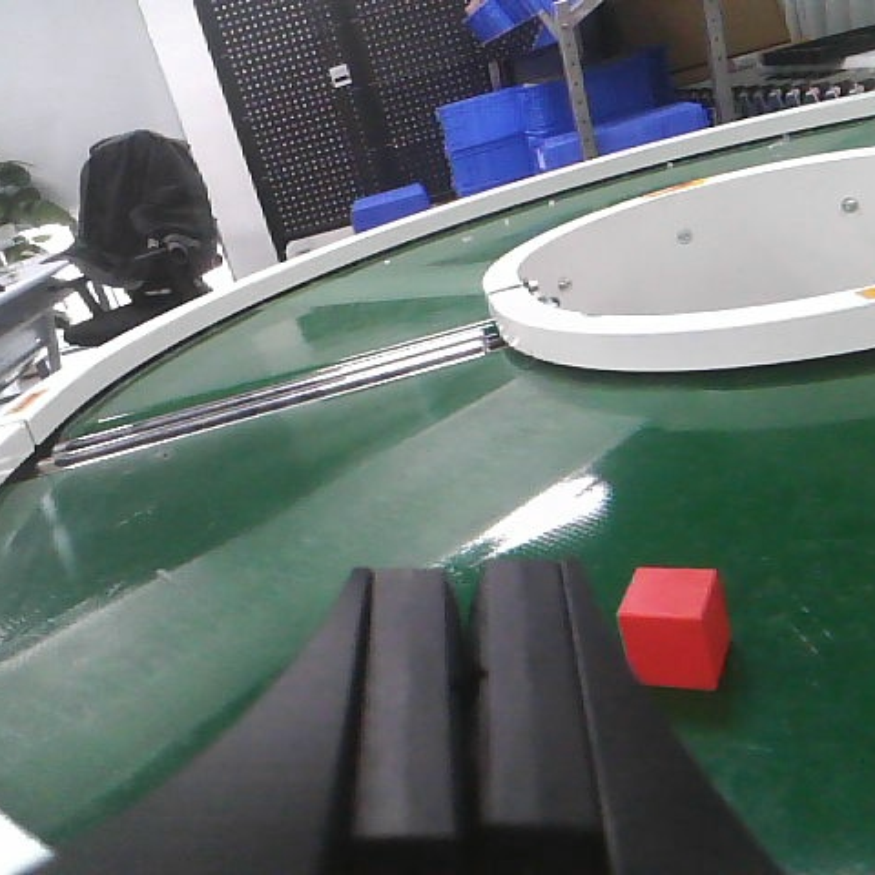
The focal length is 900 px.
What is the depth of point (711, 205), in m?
1.183
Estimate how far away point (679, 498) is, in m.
0.509
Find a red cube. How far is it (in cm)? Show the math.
Location: (677, 626)
Opposite edges: (674, 567), (674, 688)
Span in the image = 688 − 567 = 121 px
Physical span ≈ 4.8 cm
Depth = focal length × physical span / span in the image = 900 × 4.8 / 121 = 35.7 cm
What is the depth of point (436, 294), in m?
1.167
